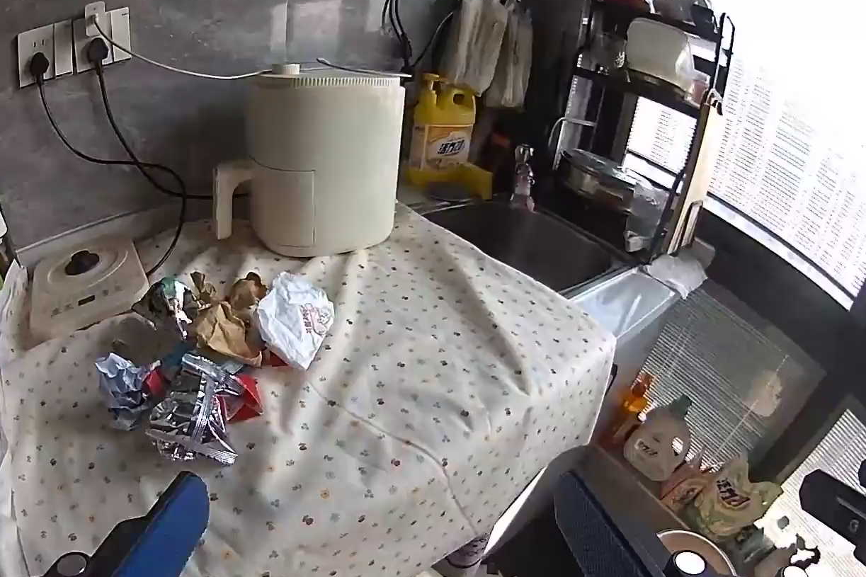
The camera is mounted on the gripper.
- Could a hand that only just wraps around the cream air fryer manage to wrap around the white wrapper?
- Yes.
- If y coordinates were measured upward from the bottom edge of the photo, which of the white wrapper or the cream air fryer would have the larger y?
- The cream air fryer.
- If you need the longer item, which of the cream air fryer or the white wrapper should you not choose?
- The white wrapper.
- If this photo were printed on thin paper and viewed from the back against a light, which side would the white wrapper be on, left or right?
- Right.
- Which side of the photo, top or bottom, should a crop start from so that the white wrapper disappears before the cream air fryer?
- Bottom.
